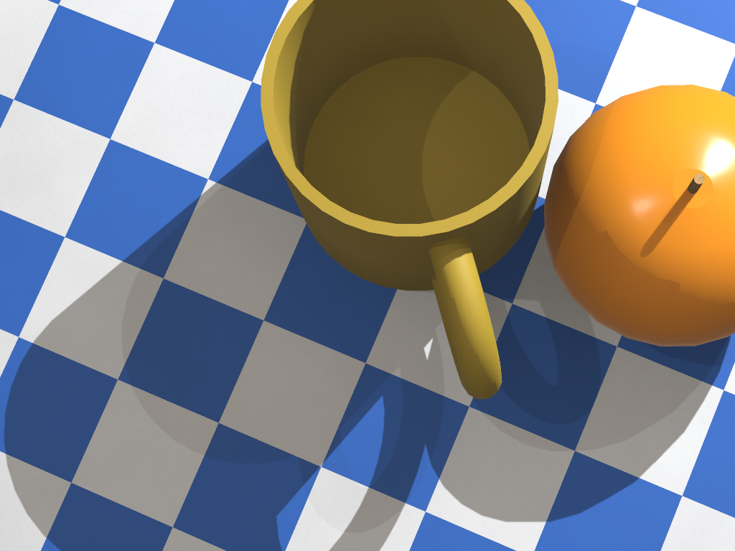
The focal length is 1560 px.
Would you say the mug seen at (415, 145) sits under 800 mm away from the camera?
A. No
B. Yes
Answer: B
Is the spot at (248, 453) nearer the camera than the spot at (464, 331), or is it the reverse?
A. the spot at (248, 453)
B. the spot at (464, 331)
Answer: B
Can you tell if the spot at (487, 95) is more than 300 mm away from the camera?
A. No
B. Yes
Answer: B
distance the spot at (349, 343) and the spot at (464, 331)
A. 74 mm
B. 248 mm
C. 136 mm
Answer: A
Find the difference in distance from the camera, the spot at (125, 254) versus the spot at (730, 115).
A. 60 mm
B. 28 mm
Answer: A
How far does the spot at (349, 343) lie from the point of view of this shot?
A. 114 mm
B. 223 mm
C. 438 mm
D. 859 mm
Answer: C
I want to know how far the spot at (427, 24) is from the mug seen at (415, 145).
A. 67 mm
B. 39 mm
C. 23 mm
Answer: B
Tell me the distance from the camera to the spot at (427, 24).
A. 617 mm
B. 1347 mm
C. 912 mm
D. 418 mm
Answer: D
